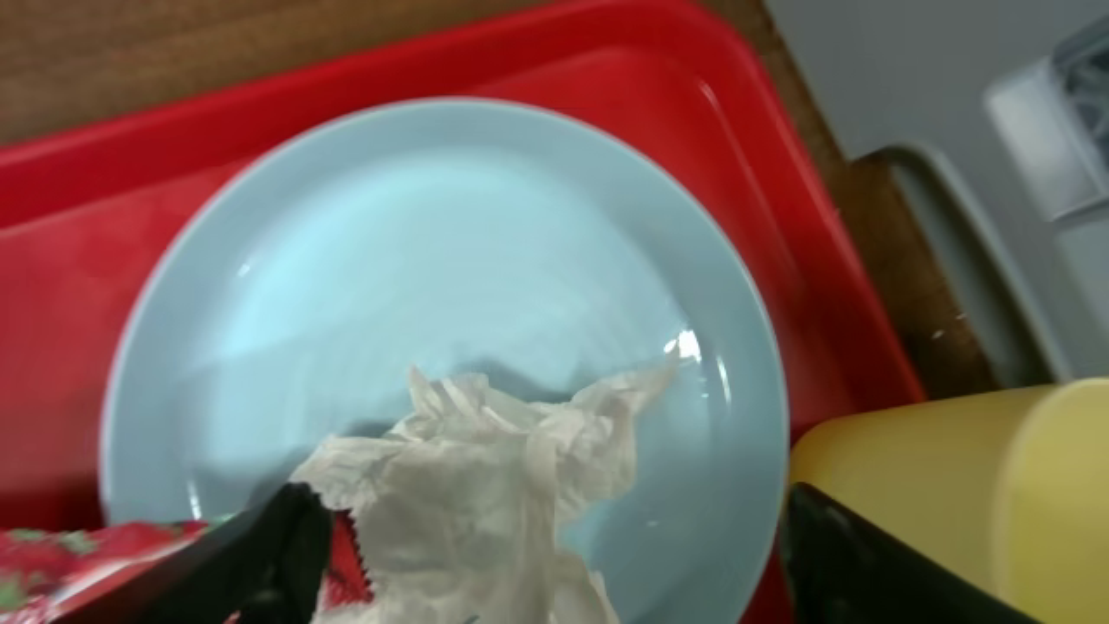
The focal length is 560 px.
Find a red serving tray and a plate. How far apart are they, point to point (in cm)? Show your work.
Red serving tray: pixel (633, 63), depth ≈ 20.6 cm
Plate: pixel (453, 236), depth ≈ 17.6 cm
Gap across the image ≈ 9.1 cm
Depth gap = 20.6 - 17.6 = 3.0 cm
Straight-line distance = √(gap across the image² + depth gap²) = √(9.1² + 3.0²) = 9.6 cm
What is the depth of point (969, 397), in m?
0.143
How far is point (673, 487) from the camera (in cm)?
18.1
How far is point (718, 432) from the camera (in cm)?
18.4
